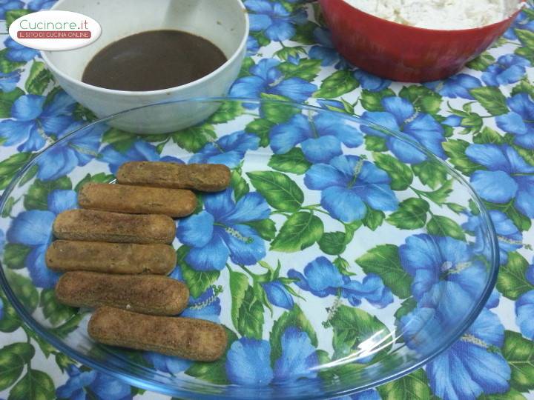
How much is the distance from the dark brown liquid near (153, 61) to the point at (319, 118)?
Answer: About 17.2 cm.
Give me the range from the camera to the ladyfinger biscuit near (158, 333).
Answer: About 50.8 cm.
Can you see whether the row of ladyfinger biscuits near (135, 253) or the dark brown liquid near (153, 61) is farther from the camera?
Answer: The dark brown liquid.
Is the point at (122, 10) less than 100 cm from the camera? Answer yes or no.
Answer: Yes.
